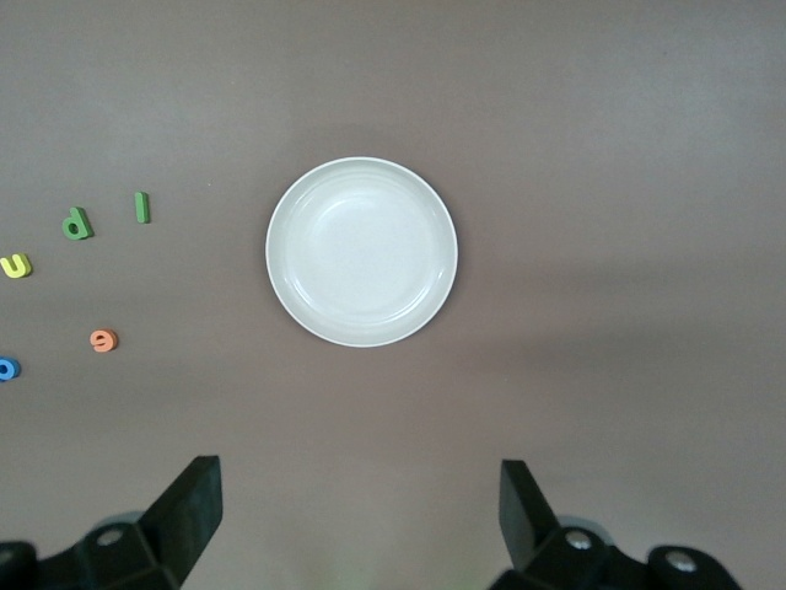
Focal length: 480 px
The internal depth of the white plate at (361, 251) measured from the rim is 0.7 inches.
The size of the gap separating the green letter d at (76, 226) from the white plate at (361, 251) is 7.6 inches.
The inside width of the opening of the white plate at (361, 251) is 7.4 inches.
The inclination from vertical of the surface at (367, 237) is 89°.
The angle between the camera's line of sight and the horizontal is 76°.
